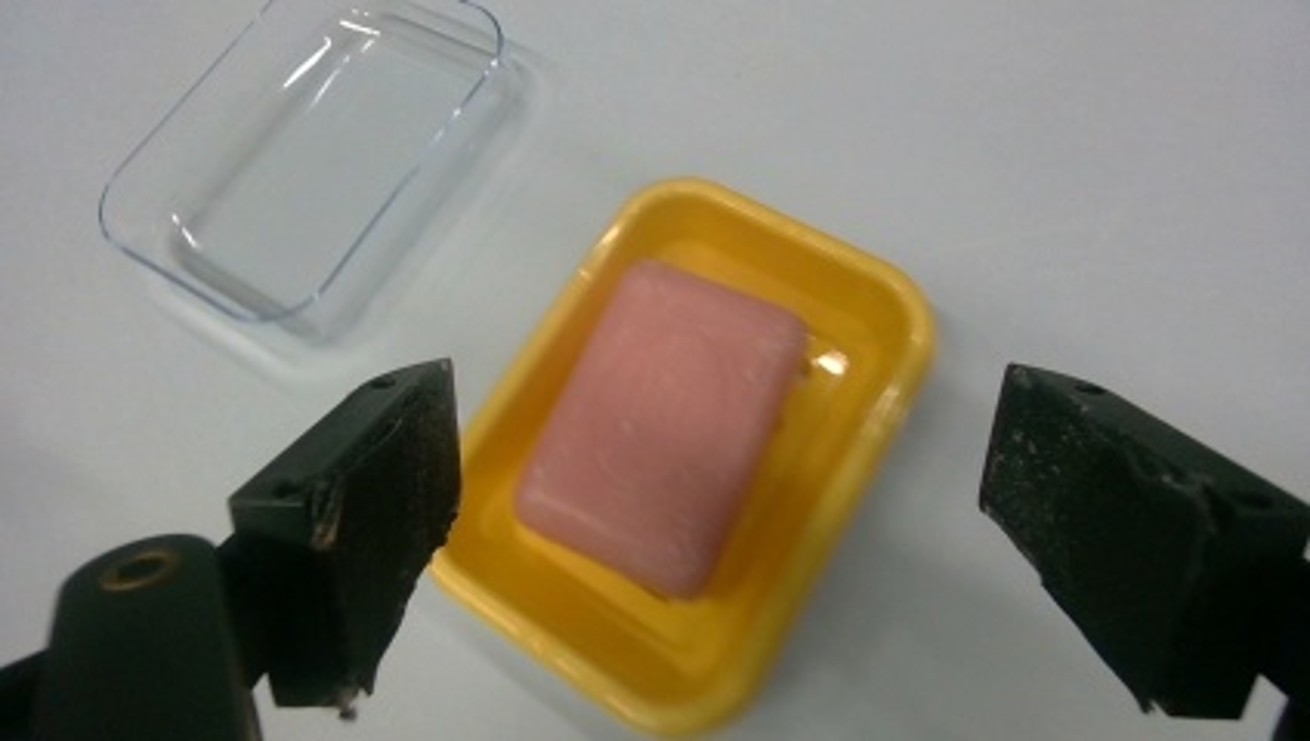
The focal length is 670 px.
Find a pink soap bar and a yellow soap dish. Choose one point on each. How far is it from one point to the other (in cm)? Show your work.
Pink soap bar: at (662, 421), depth ≈ 16.2 cm
Yellow soap dish: at (665, 656), depth ≈ 16.4 cm
Gap across the image ≈ 5.8 cm
Depth gap = 16.4 - 16.2 = 0.2 cm
Straight-line distance = sqrt(gap across the image^2 + depth gap^2) = sqrt(5.8^2 + 0.2^2) = 5.8 cm
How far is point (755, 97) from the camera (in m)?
0.241
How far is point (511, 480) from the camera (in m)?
0.184
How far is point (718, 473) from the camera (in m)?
0.157
